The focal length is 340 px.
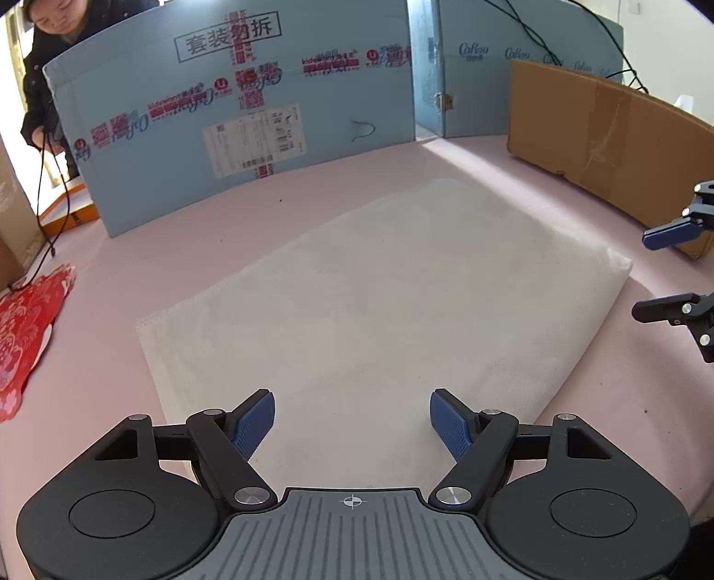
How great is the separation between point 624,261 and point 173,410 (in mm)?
375

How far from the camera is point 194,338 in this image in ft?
0.76

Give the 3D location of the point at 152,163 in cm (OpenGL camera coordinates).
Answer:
(-26.0, 16.7, -36.1)

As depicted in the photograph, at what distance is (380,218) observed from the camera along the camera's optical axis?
32.7 centimetres

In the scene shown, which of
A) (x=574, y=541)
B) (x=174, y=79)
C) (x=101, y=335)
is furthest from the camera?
(x=174, y=79)

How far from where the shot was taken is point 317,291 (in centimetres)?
25.2

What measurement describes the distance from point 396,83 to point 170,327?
416 millimetres

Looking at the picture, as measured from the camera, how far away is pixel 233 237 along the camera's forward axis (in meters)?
0.33

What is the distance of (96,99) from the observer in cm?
27.8

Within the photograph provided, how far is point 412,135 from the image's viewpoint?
0.48m

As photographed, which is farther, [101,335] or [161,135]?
[161,135]

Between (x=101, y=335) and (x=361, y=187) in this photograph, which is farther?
(x=361, y=187)

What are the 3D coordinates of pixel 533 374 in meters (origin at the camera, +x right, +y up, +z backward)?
(0.104, -0.048, -0.178)

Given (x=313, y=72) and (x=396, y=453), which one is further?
(x=313, y=72)

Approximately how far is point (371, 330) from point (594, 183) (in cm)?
32.9

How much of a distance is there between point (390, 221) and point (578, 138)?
25.4 cm

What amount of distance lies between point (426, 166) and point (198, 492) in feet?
1.41

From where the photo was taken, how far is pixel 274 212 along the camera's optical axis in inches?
14.14

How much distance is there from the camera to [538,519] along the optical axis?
45mm

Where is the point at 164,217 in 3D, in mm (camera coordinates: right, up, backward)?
(-257, 101, -403)

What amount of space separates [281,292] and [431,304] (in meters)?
0.11

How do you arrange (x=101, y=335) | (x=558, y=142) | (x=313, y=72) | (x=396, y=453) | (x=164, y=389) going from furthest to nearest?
1. (x=313, y=72)
2. (x=558, y=142)
3. (x=101, y=335)
4. (x=164, y=389)
5. (x=396, y=453)

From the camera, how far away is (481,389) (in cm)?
17.6
